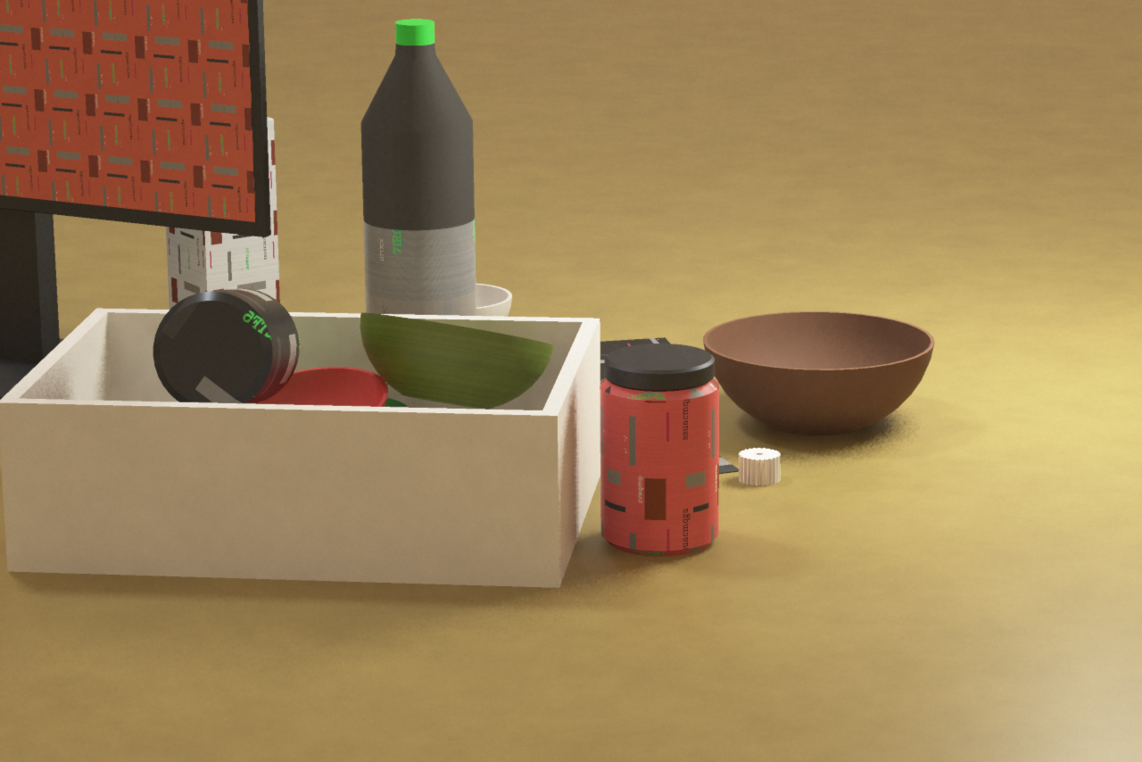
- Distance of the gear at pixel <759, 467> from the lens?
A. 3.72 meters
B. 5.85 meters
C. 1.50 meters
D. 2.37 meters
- D.
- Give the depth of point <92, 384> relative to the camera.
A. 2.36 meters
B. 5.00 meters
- A.
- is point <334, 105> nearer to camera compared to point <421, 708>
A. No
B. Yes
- A.
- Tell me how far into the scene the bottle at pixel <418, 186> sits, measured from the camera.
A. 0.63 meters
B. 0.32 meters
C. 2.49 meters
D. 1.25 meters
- C.
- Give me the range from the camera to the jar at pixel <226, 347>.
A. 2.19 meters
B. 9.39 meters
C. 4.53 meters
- A.
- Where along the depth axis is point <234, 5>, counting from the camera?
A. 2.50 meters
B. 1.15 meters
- A.
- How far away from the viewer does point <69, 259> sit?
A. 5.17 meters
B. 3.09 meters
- B.
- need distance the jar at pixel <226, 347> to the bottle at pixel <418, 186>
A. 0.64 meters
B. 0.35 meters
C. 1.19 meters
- B.
